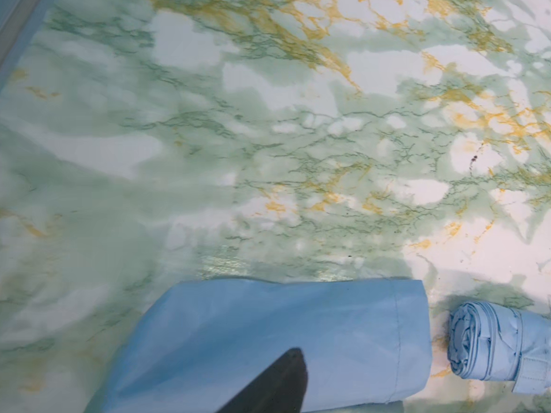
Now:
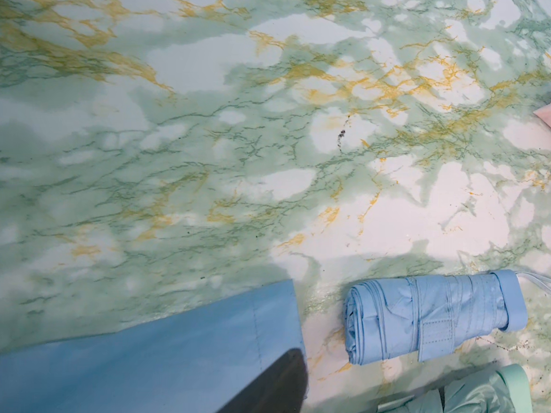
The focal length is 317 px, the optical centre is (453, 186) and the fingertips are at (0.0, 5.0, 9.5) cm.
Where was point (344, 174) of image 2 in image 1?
[470, 195]
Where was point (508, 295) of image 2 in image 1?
out of view
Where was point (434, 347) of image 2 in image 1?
[528, 384]
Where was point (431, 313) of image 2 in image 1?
[531, 350]
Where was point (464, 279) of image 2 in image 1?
out of view
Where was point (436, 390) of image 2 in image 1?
out of view
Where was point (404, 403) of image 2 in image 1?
out of view
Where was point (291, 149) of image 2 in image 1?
[433, 161]
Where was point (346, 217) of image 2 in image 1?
[465, 235]
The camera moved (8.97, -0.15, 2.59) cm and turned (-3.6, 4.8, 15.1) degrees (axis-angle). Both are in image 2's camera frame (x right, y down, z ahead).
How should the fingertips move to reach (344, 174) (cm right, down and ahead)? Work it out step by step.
Same point in image 1: (470, 195)
Lens distortion: small
With the camera's turn undone = (470, 195) rotated by (3.6, -4.8, -15.1) degrees = (443, 174)
Parallax in x = 443 − 344 = 99 px
Pixels from centre = 443 − 453 = -10 px
Depth = (focal length × move right − pixels from centre × move ahead) / parallax = (317 × 8.97 − (-10) × 2.59) / 99 = (2843.49 − (-25.9)) / 99 = 2869.39 / 99 = 29.0 cm
Right of the camera = (x − centre x) × depth / focal length = (344 − 453) × 29.0 / 317 = -10.0 cm
Down from the camera = (y − centre y) × depth / focal length = (174 − 186) × 29.0 / 317 = -1.1 cm
Offset = (right, down, depth) − fingertips = (-10.0, -1.1, 29.0) − (0.0, 5.0, 9.5) = (-10.0, -6.1, 19.5) cm
Between the fingers? no
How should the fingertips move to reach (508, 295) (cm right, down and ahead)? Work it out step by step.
Same point in image 1: out of view, so can't triangulate
Depth by eye ≈ 30.2 cm
Right of the camera ≈ 5.2 cm
Down from the camera ≈ 9.7 cm
Offset = (right, down, depth) − fingertips = (5.2, 9.7, 30.2) − (0.0, 5.0, 9.5) = (5.2, 4.7, 20.7) cm
Between the fingers? no
